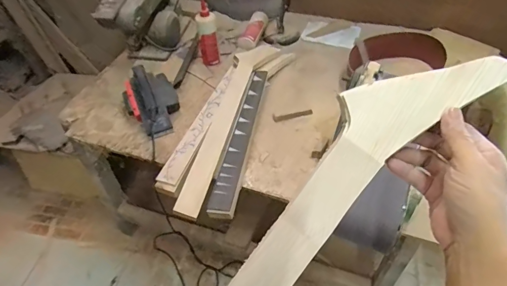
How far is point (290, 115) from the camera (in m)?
1.097
